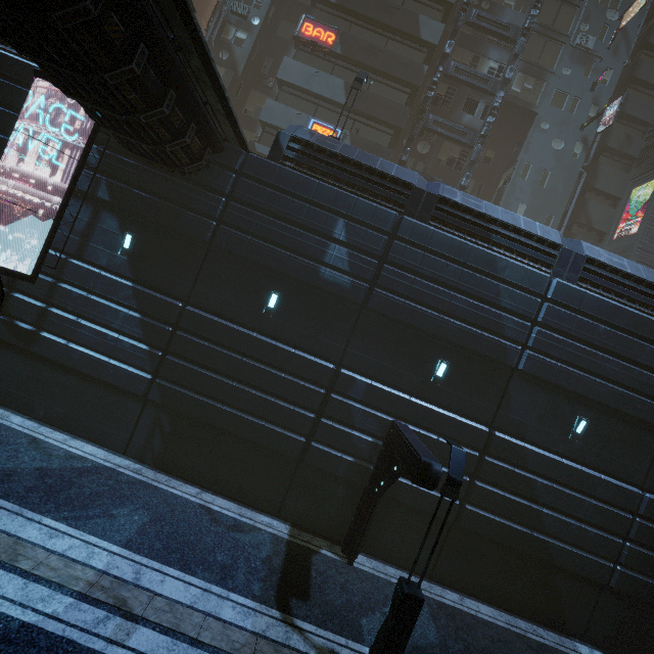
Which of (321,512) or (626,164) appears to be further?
(626,164)

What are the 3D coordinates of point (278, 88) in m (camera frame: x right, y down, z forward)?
(-3.34, -16.42, 22.50)

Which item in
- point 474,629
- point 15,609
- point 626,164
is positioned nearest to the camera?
point 15,609

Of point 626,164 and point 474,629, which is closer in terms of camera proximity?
point 474,629

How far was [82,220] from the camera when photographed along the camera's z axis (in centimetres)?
1194

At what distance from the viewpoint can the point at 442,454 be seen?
38.5 ft

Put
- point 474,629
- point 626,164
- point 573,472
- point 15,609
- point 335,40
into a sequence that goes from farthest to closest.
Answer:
point 626,164 → point 335,40 → point 573,472 → point 474,629 → point 15,609

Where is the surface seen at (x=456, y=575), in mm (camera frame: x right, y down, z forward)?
(4719, 9084, 11938)

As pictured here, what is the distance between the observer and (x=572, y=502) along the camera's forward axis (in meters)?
11.8

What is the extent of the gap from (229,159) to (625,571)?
20.6 metres

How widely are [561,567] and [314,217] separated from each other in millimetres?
15497

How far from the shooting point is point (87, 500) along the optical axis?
30.4ft

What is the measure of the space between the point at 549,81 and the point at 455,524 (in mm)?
31134

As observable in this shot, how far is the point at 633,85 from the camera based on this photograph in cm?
2672

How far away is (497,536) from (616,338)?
835cm

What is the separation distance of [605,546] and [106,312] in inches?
779

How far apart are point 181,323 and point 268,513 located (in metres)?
7.60

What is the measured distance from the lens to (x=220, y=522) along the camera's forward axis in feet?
34.5

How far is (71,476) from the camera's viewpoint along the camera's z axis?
988 cm

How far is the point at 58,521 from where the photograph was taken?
8.23 metres

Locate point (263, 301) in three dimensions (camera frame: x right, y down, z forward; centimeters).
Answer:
(-234, -92, 1196)

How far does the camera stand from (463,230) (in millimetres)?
12422
